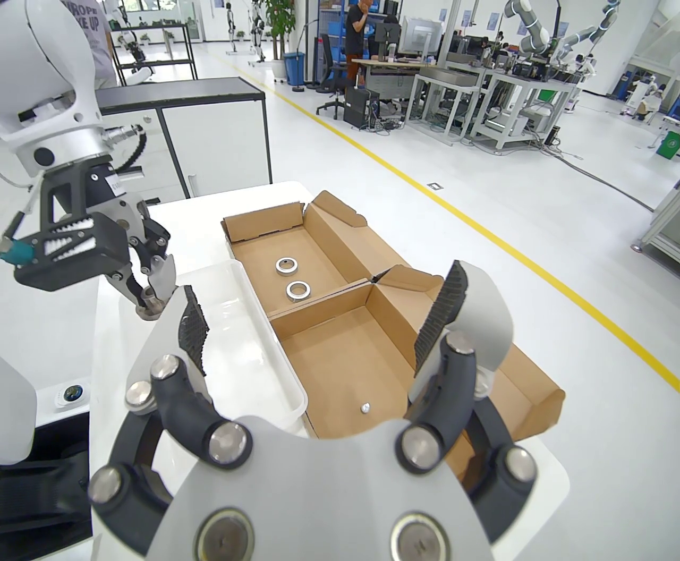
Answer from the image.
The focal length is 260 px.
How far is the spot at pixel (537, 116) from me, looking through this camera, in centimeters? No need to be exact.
Approximately 319 centimeters.
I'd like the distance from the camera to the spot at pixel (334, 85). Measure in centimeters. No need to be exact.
Approximately 387 centimeters.
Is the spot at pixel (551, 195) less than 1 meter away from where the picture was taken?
No.
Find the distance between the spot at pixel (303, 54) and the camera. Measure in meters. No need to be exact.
Approximately 4.84 meters.
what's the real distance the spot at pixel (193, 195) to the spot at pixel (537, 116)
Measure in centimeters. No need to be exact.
Approximately 437 centimeters.
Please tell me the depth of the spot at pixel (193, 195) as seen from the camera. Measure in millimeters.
Approximately 1099 millimeters.
